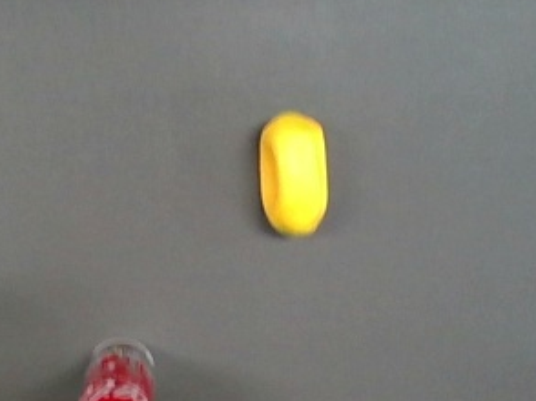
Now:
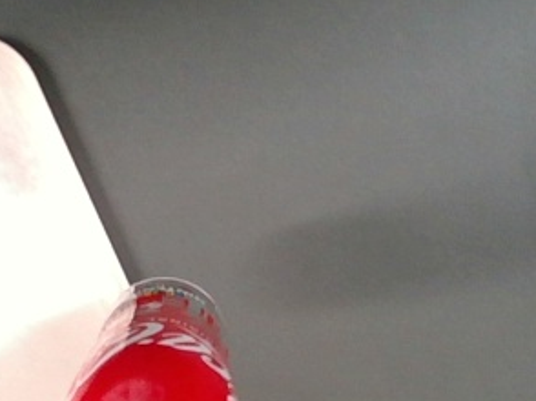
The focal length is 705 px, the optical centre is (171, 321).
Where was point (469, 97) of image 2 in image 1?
[136, 42]
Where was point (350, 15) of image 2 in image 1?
out of view
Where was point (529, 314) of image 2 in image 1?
[155, 242]
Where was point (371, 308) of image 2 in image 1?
[25, 197]
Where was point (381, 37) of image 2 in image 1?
out of view
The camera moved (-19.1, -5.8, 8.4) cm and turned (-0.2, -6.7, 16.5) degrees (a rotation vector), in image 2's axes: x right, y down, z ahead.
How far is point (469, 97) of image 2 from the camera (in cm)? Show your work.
Same point in image 1: (136, 42)
Lens distortion: small
With the camera's turn undone = (136, 42) rotated by (0.2, 6.7, -16.5) degrees = (139, 50)
Disparity in x = 139 - 469 = -330 px
Pixels from centre = 139 - 171 = -32 px
Depth = (focal length * move right - pixels from centre * move ahead) / disparity = (705 * (-19.1) - (-32) * 8.4) / (-330) = (-13465.5 - (-268.8)) / (-330) = -13196.7 / (-330) = 40.0 cm
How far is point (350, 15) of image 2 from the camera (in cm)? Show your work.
Same point in image 1: out of view, so can't triangulate
Depth by eye ≈ 38.3 cm
